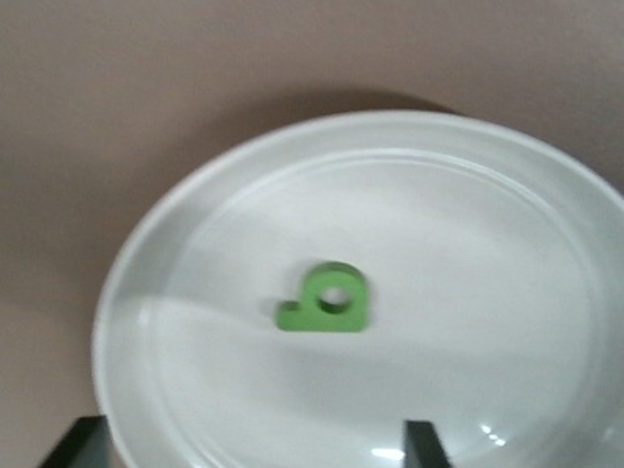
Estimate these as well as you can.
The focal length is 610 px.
Quick one: is the beige plate at pixel (610,237) leftward of the tool tip?
[A] Yes
[B] No
Answer: B
Tell me how much farther the gripper must advance to line up with the beige plate at pixel (610,237).
[A] 1.1 in
[B] 1.8 in
Answer: A
